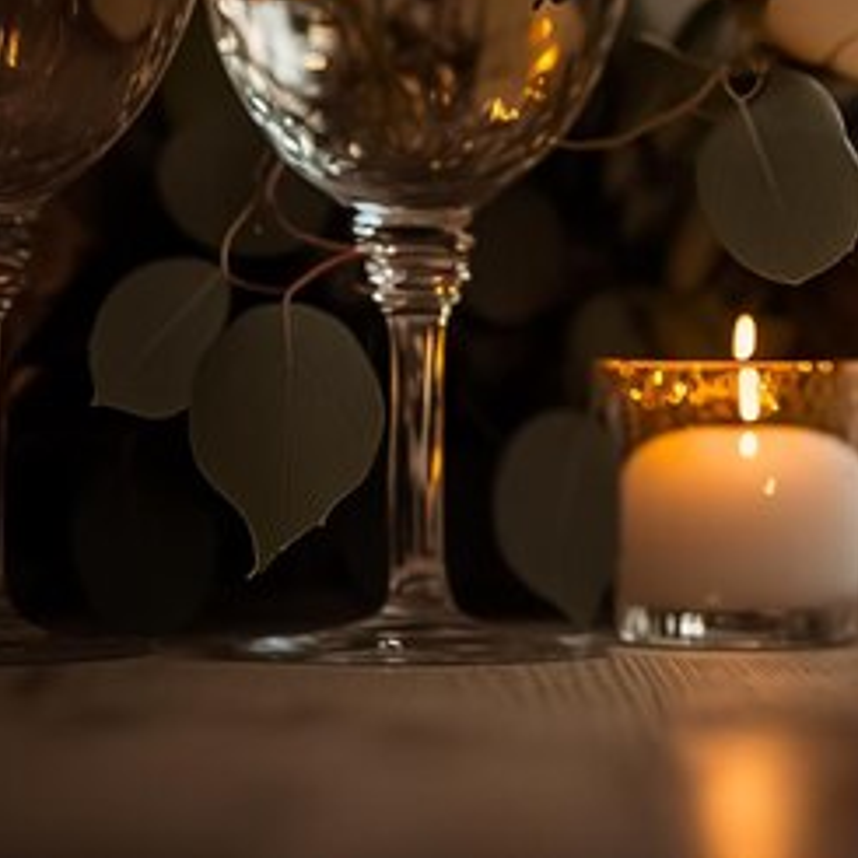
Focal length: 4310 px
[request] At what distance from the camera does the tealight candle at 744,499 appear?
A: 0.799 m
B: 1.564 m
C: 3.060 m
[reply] A
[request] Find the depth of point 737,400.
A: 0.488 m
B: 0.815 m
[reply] B
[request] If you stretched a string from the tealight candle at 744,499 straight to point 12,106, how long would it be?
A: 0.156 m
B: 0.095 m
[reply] A
